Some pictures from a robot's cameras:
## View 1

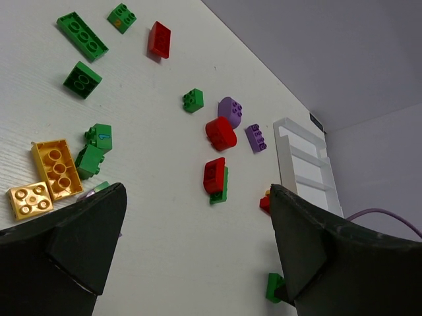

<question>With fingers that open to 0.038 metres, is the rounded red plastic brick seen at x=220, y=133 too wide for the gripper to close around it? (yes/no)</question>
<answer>yes</answer>
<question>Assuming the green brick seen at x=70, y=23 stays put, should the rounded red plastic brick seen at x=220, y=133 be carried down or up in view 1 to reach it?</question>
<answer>up</answer>
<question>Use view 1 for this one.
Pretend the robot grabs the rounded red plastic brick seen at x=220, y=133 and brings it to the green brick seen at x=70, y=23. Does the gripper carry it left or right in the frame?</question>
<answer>left</answer>
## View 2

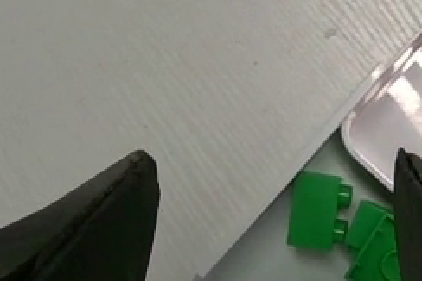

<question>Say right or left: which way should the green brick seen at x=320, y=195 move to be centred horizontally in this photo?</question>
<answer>left</answer>
